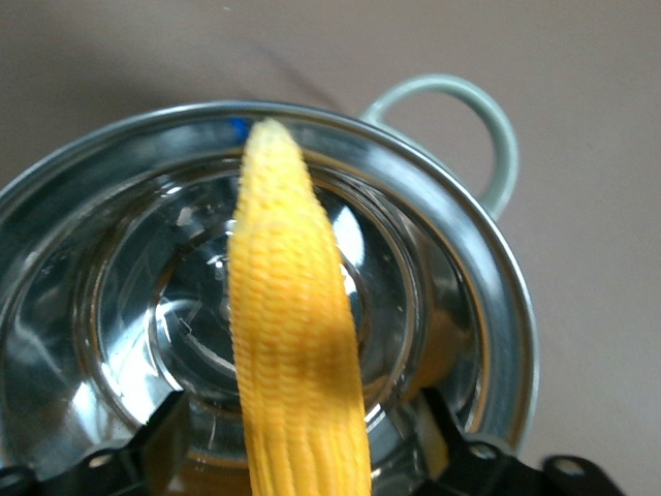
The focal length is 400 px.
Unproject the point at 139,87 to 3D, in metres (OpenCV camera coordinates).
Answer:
(-0.121, -0.102, 0.248)

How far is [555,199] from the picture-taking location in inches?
11.91

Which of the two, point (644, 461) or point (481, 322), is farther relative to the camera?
point (644, 461)

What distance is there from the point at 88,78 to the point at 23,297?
0.151m

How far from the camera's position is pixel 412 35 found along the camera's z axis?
10.32 inches

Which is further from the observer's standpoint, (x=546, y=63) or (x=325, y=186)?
(x=546, y=63)

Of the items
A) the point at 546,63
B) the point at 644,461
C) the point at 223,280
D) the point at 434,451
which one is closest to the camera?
the point at 434,451

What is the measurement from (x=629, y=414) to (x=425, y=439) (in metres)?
0.339

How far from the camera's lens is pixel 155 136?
0.138 meters

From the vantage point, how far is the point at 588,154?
29.8cm

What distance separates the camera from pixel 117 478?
96 mm

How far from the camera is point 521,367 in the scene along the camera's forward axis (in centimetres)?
16.8

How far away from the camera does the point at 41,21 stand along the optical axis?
0.234 m

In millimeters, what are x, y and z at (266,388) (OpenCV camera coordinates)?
(-26, 54, 154)

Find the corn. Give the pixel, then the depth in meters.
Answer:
(293, 309), 0.148 meters

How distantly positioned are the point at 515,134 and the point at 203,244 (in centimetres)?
22.8

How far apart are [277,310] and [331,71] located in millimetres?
180

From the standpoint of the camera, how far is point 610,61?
28.5 centimetres
